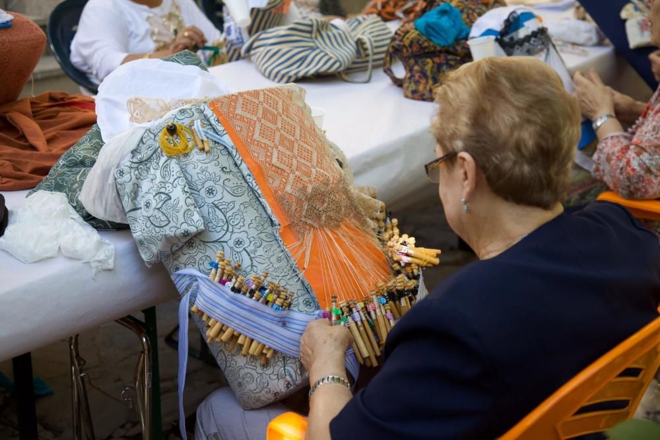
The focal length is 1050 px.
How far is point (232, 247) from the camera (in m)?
1.632
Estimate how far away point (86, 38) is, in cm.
283.6
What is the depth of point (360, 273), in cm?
169.1
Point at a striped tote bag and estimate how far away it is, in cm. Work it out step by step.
Location: (301, 50)
Edges: (242, 54), (356, 46)
Size in the image = sqrt((356 - 242)**2 + (54 - 46)**2) = 114 px
Real size ~ 29.0 cm
Distance = focal length * real size / size in the image = 1050 * 29.0 / 114 = 267.1 cm
